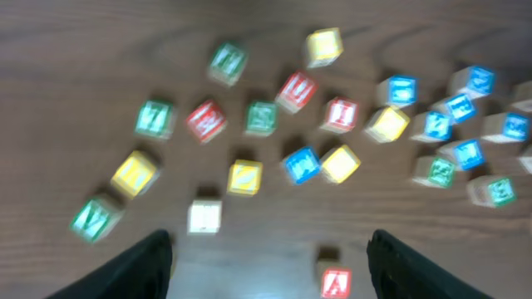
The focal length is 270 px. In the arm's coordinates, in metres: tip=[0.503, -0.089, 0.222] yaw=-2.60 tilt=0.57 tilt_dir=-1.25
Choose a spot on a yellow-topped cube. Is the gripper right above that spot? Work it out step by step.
Yellow-topped cube: pixel (341, 163)
Spot straight below the gripper: (240, 197)
Offset right in the picture ≈ 0.111 m
Offset up in the picture ≈ 0.041 m
Picture right, in the arm's axes = (cos(yaw), sin(yaw)) = (cos(-2.60), sin(-2.60)) = (-0.857, -0.516)
Picture up, in the arm's axes = (-sin(yaw), cos(yaw)) = (0.516, -0.857)
Move = offset right · picture right + offset up · picture up = 0.111 · (-0.857, -0.516) + 0.041 · (0.516, -0.857) = (-0.074, -0.092) m
Target = tip + move = (0.503, -0.089) + (-0.074, -0.092) = (0.429, -0.181) m
Length of the move = √((-0.074)² + (-0.092)²) = 0.118 m
Lined up (within 0.02 m)? 0.118 ≥ 0.02, so no
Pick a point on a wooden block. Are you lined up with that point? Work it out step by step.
Wooden block: pixel (471, 82)
Spot straight below the gripper: (240, 197)
Offset right in the picture ≈ 0.279 m
Offset up in the picture ≈ 0.142 m
Picture right, in the arm's axes = (cos(yaw), sin(yaw)) = (cos(-2.60), sin(-2.60)) = (-0.857, -0.516)
Picture up, in the arm's axes = (-sin(yaw), cos(yaw)) = (0.516, -0.857)
Move = offset right · picture right + offset up · picture up = 0.279 · (-0.857, -0.516) + 0.142 · (0.516, -0.857) = (-0.166, -0.266) m
Target = tip + move = (0.503, -0.089) + (-0.166, -0.266) = (0.337, -0.355) m
Length of the move = √((-0.166)² + (-0.266)²) = 0.314 m
Lined up (within 0.02 m)? 0.314 ≥ 0.02, so no
